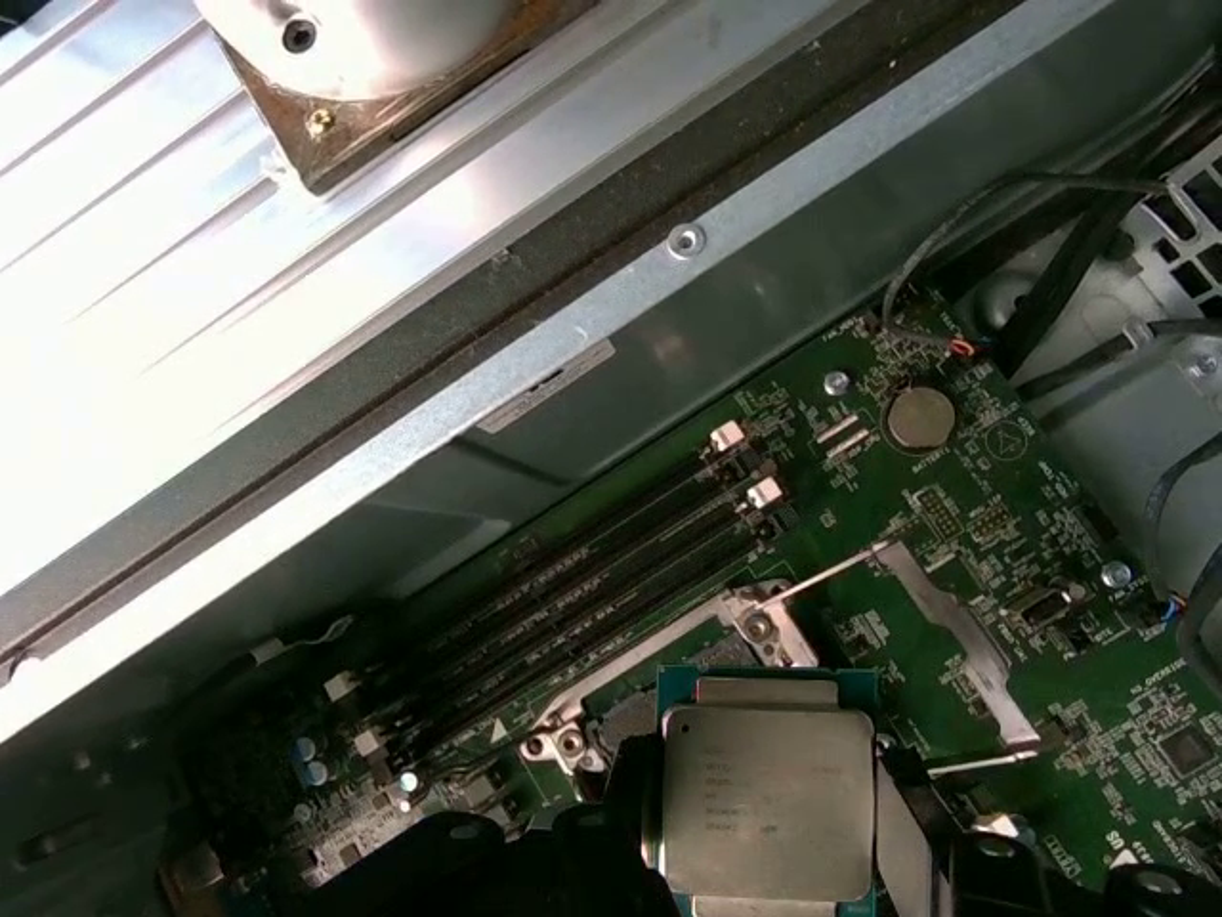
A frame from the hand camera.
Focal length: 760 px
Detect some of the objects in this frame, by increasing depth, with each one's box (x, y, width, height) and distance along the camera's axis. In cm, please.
round silver metal part: [666, 224, 40, 36]; 10.1 cm
black cable: [1176, 544, 46, 153]; 18.8 cm
black cable: [1144, 432, 78, 168]; 21.1 cm
black cable: [880, 170, 287, 178]; 22.0 cm
round silver metal part: [1100, 562, 34, 28]; 22.3 cm
round silver metal part: [886, 386, 71, 63]; 23.4 cm
round silver metal part: [745, 613, 28, 29]; 23.5 cm
green motherboard: [197, 317, 1025, 569]; 23.8 cm
round silver metal part: [558, 730, 28, 27]; 24.0 cm
round silver metal part: [823, 371, 29, 26]; 24.0 cm
black memory slot: [391, 525, 365, 235]; 24.1 cm
black cable: [1016, 319, 206, 82]; 24.4 cm
black memory slot: [432, 504, 307, 188]; 24.6 cm
black memory slot: [424, 449, 321, 204]; 24.6 cm
round silver metal part: [197, 0, 320, 101]; 27.4 cm

